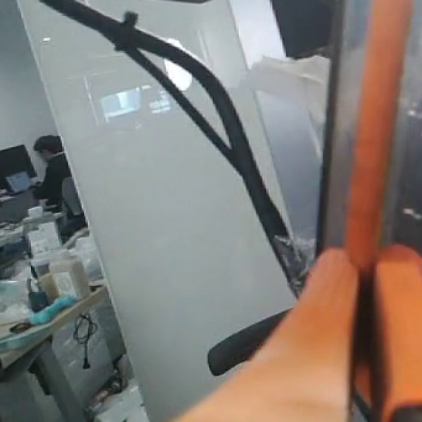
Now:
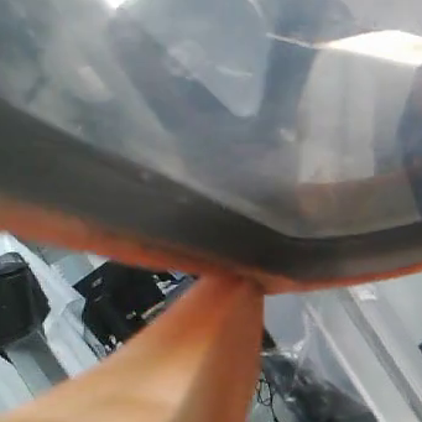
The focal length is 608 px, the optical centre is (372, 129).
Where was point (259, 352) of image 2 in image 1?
on the gripper
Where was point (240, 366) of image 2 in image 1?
on the gripper
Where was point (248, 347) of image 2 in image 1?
on the gripper
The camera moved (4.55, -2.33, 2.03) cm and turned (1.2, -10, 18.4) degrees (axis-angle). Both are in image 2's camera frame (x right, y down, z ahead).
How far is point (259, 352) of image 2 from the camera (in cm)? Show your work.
Same point in image 1: it moves with the camera, so can't triangulate
Depth ≈ 11.5 cm
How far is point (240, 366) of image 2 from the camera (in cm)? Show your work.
Same point in image 1: it moves with the camera, so can't triangulate
Depth ≈ 10.2 cm
